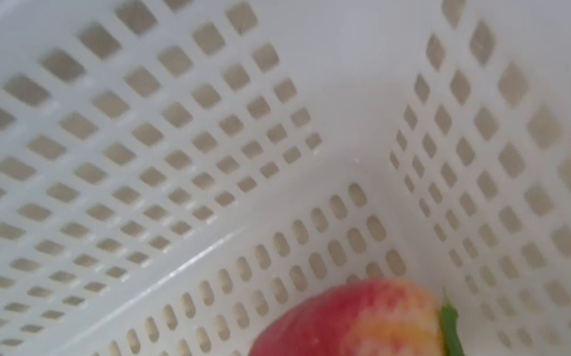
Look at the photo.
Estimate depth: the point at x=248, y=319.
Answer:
approx. 167 mm
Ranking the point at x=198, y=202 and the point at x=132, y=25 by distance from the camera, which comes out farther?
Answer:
the point at x=198, y=202
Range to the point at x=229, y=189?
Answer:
approx. 162 mm
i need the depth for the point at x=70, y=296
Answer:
approx. 171 mm
